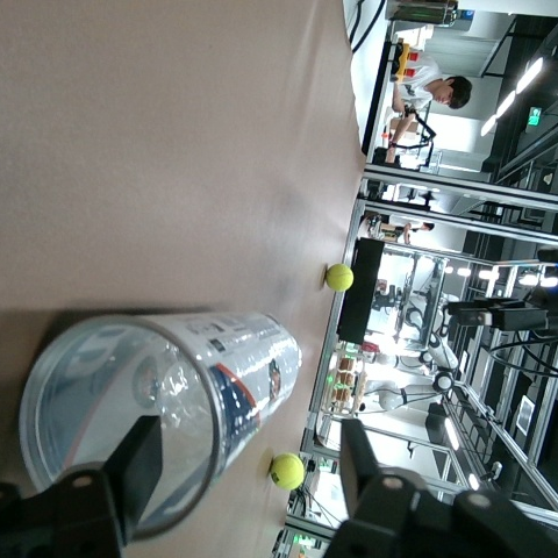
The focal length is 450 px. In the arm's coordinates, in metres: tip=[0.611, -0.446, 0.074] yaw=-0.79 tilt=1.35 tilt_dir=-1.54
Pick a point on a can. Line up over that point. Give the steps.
Can: at (214, 374)
Going straight down, the gripper lands at: (81, 405)
Gap right in the picture ≈ 0.024 m
Gap up in the picture ≈ 0.007 m
Picture right, in the arm's axes = (cos(yaw), sin(yaw)) = (cos(-0.79), sin(-0.79)) = (0.704, -0.710)
Picture up, in the arm's axes = (-sin(yaw), cos(yaw)) = (0.710, 0.704)
Move = gap right * picture right + gap up * picture up = 0.024 * (0.704, -0.710) + 0.007 * (0.710, 0.704) = (0.022, -0.012) m
New position = tip + move = (0.611, -0.446) + (0.022, -0.012) = (0.633, -0.458) m
Length of the move = sqrt(0.022^2 + (-0.012)^2) = 0.025 m
Lined up already (within 0.02 m)? 0.025 >= 0.02, so no
